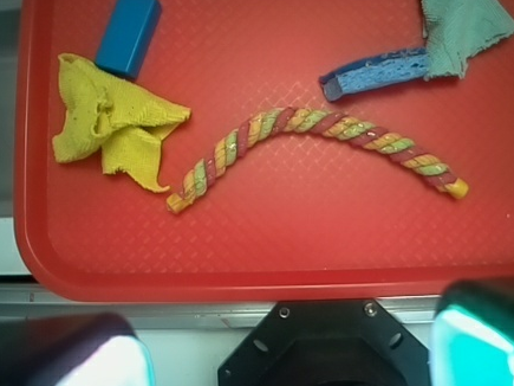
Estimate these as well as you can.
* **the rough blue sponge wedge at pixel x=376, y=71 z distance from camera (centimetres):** 26
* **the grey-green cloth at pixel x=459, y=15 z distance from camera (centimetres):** 27
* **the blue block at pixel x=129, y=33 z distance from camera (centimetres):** 27
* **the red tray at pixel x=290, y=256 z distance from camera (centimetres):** 28
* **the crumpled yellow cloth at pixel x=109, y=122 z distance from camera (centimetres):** 25
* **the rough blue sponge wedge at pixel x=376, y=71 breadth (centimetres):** 2
